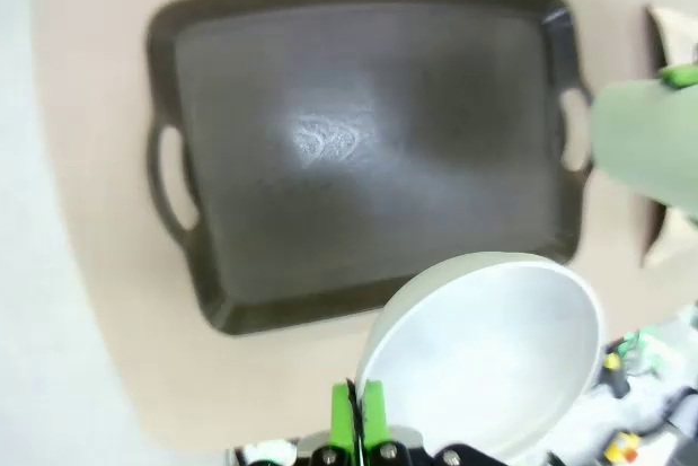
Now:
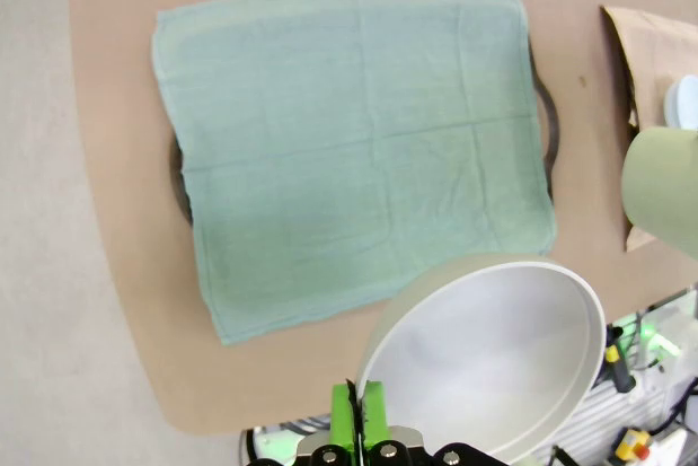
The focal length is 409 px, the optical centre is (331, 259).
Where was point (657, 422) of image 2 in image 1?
[648, 426]
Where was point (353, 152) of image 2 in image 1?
[375, 158]
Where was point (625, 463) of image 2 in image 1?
[613, 464]
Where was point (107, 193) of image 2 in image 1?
[82, 199]
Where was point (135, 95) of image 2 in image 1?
[115, 80]
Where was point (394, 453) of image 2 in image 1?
on the gripper
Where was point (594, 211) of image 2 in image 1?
[618, 225]
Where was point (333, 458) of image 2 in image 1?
on the gripper
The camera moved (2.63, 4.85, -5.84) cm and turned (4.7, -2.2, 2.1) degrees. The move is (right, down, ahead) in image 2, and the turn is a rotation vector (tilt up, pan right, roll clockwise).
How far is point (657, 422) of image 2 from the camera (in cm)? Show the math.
Same point in image 1: (648, 426)
Lens distortion: too large to triangulate
Estimated depth ≈ 91.6 cm
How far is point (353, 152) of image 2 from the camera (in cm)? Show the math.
Same point in image 1: (375, 158)
Lens distortion: small
Without the rotation = (375, 158) rotated by (-4.7, 2.2, -2.1) degrees = (387, 191)
Shift in y = 191 − 152 = 39 px
Pixels from centre = 191 − 259 = -68 px
Depth = (focal length × move down − pixels from centre × move ahead) ÷ shift = (409 × 4.85 − (-68) × (-5.84)) ÷ 39 = (1983.65 − 397.12) ÷ 39 = 1586.53 ÷ 39 = 40.7 cm
